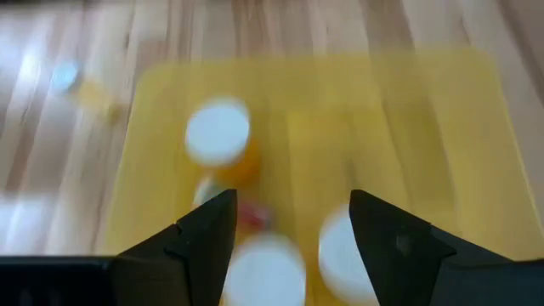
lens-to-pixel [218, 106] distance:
7.1 inches
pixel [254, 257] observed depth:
5.7 inches
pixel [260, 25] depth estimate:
11.5 inches
